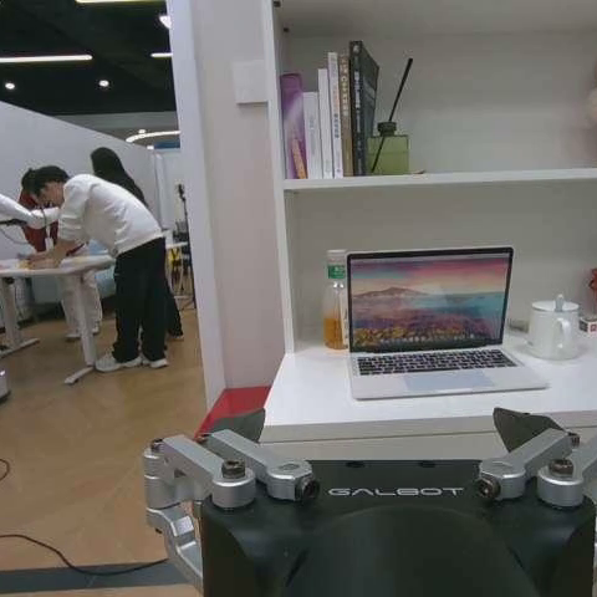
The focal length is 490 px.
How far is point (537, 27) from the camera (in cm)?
108.5
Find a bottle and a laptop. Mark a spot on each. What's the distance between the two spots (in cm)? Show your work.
Bottle: at (335, 299), depth ≈ 99.1 cm
Laptop: at (425, 310), depth ≈ 91.0 cm
Difference in the image plane ≈ 17.3 cm
Depth difference = 99.1 − 91.0 = 8.1 cm
Straight-line distance = √(difference in the image plane² + depth difference²) = √(17.3² + 8.1²) = 19.1 cm
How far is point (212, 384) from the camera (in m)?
1.252
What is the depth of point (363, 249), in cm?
118.1
